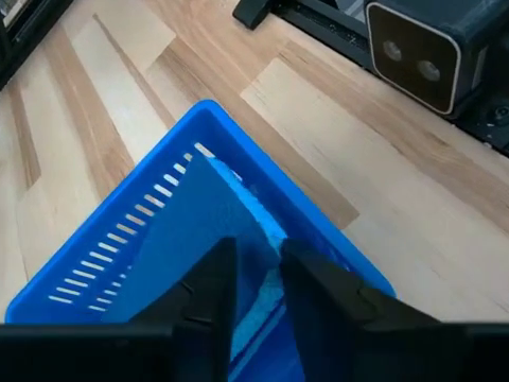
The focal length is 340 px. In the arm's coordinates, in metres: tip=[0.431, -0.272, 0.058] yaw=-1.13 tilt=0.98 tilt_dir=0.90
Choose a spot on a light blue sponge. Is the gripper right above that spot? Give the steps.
Light blue sponge: pixel (255, 216)
Going straight down, the gripper lands at: (261, 254)
Gap right in the picture ≈ -0.001 m
Gap up in the picture ≈ 0.012 m
Picture right, in the arm's axes = (cos(yaw), sin(yaw)) = (cos(-1.13), sin(-1.13)) = (0.427, -0.904)
Picture up, in the arm's axes = (-sin(yaw), cos(yaw)) = (0.904, 0.427)
Move = gap right × picture right + gap up × picture up = -0.001 × (0.427, -0.904) + 0.012 × (0.904, 0.427) = (0.010, 0.006) m
Goal = tip + move = (0.431, -0.272) + (0.010, 0.006) = (0.441, -0.266) m
Length of the move = √(0.010² + 0.006²) = 0.012 m
Lined up (within 0.02 m)? 0.012 < 0.02, so yes
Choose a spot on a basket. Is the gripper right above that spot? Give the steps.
Basket: pixel (134, 244)
Going straight down, the gripper lands at: (261, 254)
Gap right in the picture ≈ -0.088 m
Gap up in the picture ≈ 0.027 m
Picture right, in the arm's axes = (cos(yaw), sin(yaw)) = (cos(-1.13), sin(-1.13)) = (0.427, -0.904)
Picture up, in the arm's axes = (-sin(yaw), cos(yaw)) = (0.904, 0.427)
Move = gap right × picture right + gap up × picture up = -0.088 × (0.427, -0.904) + 0.027 × (0.904, 0.427) = (-0.013, 0.091) m
Goal = tip + move = (0.431, -0.272) + (-0.013, 0.091) = (0.418, -0.181) m
Length of the move = √((-0.013)² + 0.091²) = 0.092 m
Lined up (within 0.02 m)? 0.092 ≥ 0.02, so no
